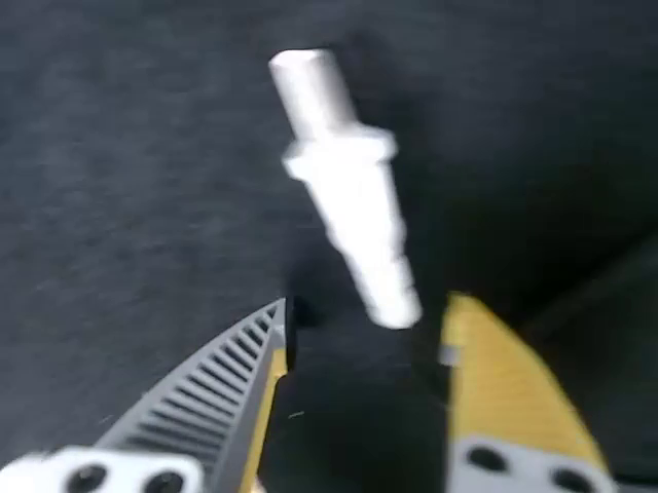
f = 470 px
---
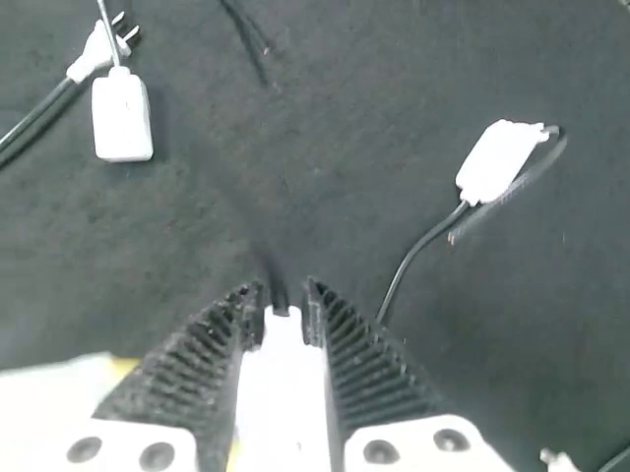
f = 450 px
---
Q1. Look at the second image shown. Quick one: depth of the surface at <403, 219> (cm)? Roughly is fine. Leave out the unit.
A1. 31

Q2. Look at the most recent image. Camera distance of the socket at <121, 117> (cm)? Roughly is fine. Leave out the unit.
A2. 28

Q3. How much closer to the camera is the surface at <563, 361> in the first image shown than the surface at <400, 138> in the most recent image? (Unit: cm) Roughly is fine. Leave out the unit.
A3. 19

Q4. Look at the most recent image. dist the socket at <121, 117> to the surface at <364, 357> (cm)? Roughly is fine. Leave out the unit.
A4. 24

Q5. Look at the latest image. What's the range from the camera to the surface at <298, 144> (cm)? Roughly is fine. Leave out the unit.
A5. 30

